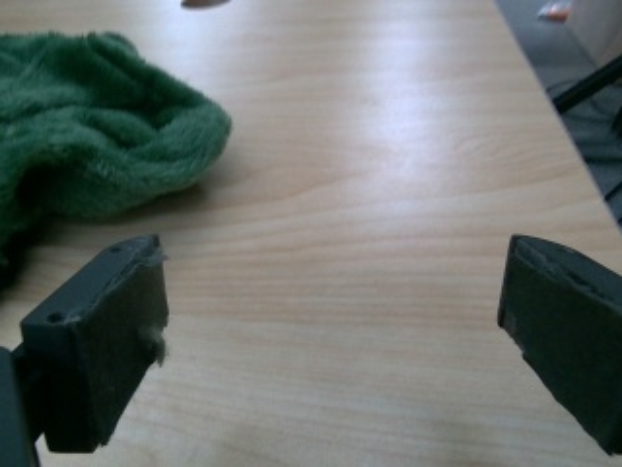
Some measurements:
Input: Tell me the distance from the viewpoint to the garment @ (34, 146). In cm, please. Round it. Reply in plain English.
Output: That's 14 cm.
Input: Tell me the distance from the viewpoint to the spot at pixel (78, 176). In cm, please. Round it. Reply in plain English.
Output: That's 15 cm.
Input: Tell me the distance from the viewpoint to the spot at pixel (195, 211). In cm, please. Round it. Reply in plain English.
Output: That's 19 cm.
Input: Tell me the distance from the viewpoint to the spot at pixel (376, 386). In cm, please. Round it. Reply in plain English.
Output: That's 12 cm.
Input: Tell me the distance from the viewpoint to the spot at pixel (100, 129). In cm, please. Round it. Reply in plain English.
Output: That's 19 cm.
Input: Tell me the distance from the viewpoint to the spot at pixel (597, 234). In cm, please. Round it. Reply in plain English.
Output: That's 16 cm.
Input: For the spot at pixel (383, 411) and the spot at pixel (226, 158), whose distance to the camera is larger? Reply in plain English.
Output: That's the spot at pixel (226, 158).
